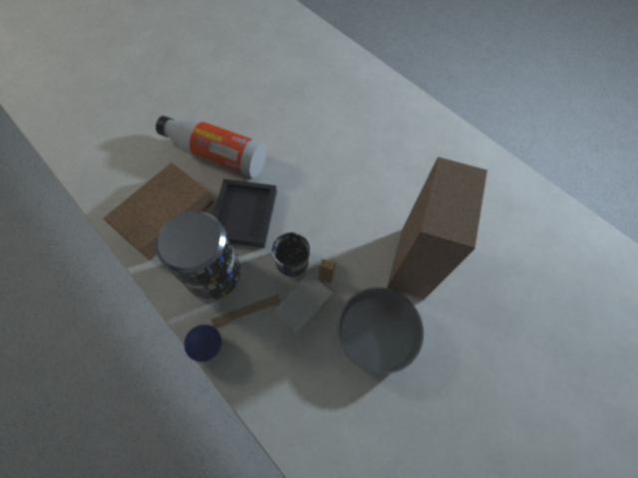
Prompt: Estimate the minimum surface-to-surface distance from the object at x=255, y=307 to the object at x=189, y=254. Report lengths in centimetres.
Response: Approximately 2.1 centimeters

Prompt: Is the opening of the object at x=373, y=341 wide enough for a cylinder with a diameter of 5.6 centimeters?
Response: Yes

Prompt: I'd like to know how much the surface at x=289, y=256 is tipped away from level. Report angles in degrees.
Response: Approximately 0 degrees

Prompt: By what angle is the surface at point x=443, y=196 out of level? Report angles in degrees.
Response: Approximately 0 degrees

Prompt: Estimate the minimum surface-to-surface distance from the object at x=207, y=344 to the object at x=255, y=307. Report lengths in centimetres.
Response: Approximately 0.8 centimeters

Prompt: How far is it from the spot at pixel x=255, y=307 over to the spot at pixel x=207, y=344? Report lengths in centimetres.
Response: Approximately 7.8 centimeters

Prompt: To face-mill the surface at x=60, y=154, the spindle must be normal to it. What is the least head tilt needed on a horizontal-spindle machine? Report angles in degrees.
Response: Approximately 90 degrees

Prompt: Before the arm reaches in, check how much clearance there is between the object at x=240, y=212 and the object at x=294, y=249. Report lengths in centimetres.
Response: Approximately 2.0 centimeters

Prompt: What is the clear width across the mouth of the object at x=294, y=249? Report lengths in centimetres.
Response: Approximately 4.4 centimeters

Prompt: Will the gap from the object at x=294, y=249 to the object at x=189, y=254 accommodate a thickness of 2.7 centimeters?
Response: Yes

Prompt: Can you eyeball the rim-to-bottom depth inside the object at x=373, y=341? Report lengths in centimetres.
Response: Approximately 2.6 centimeters

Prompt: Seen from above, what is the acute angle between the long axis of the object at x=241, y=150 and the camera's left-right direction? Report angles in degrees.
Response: Approximately 23 degrees

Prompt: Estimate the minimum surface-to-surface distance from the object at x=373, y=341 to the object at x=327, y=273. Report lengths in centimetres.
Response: Approximately 3.6 centimeters

